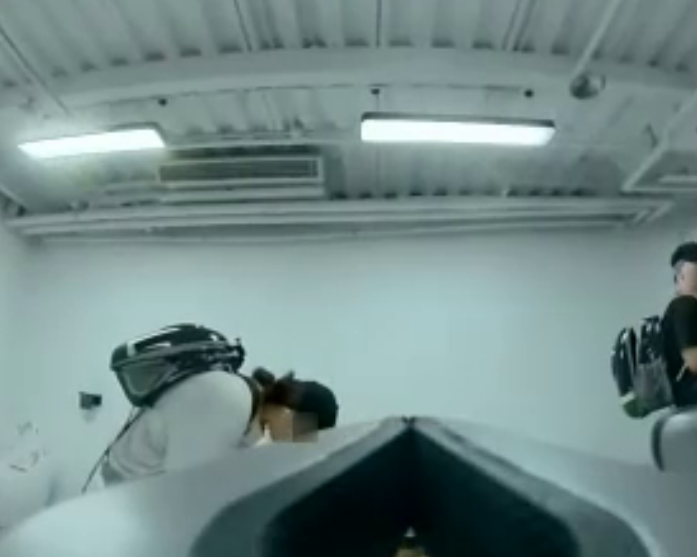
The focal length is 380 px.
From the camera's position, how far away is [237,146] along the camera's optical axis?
95.32 inches

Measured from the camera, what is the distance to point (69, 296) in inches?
129.49

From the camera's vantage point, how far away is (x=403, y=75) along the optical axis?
70.83 inches

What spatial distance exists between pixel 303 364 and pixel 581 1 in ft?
9.953

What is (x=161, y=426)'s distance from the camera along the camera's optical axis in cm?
114.7

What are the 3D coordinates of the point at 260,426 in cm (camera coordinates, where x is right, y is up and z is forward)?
(-29.4, -48.7, 125.7)

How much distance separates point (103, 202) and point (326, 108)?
2.335 meters

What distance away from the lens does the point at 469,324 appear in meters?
3.010

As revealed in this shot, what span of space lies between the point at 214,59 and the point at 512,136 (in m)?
1.741

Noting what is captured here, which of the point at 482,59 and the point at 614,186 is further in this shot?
the point at 614,186

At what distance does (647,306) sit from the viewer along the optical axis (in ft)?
9.489

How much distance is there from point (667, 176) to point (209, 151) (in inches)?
144.49

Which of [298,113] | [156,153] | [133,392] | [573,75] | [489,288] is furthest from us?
[489,288]

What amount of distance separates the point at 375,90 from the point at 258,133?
0.886 meters

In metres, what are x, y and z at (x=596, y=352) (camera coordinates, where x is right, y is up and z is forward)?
(2.073, -0.685, 2.845)

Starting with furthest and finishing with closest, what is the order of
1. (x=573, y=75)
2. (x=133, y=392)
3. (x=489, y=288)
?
1. (x=489, y=288)
2. (x=573, y=75)
3. (x=133, y=392)

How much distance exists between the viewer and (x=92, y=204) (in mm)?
3303

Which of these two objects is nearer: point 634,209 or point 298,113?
point 298,113

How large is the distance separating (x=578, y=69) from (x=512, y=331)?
81.85 inches

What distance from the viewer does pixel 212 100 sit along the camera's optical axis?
2.279 metres

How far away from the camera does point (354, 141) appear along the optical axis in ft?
7.621

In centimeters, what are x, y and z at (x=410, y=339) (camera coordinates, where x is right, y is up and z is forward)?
(48.5, -49.1, 302.1)

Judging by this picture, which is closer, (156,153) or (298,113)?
(298,113)
